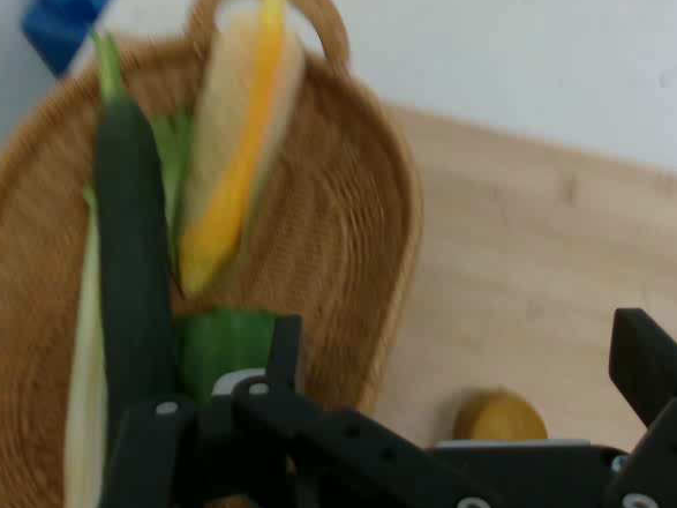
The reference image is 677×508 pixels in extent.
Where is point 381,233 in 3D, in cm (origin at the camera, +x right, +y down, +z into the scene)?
(2.8, -1.3, 44.8)

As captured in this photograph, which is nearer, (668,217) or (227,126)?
(227,126)

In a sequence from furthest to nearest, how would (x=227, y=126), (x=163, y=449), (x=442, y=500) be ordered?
(x=227, y=126), (x=163, y=449), (x=442, y=500)

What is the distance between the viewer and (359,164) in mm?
464

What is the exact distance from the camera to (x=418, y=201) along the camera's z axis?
1.346 feet

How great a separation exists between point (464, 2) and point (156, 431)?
517 mm

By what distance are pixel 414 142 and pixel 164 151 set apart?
0.18 m

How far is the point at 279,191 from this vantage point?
0.48 meters

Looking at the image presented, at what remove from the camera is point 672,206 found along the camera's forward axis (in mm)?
495

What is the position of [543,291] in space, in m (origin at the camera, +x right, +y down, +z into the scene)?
(0.139, 0.025, 0.473)

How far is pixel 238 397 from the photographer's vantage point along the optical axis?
134mm

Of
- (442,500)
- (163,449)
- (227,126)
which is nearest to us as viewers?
(442,500)

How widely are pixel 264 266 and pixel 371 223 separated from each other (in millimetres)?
80

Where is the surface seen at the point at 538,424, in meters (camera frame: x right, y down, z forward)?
(0.120, 0.102, 0.421)

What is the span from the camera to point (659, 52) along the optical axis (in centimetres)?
53.9

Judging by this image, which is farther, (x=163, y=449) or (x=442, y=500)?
(x=163, y=449)

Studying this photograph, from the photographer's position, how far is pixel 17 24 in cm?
74.6

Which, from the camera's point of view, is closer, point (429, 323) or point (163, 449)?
point (163, 449)

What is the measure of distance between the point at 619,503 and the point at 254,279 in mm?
391

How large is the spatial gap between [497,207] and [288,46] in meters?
0.19

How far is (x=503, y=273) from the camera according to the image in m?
0.48

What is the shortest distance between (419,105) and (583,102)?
12.2 centimetres

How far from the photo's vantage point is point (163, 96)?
0.49m
